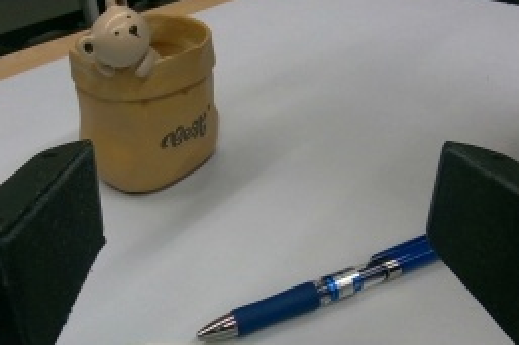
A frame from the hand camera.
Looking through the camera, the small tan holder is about 22.8 cm away.
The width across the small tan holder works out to 7.5 cm.
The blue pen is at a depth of 19.2 cm.
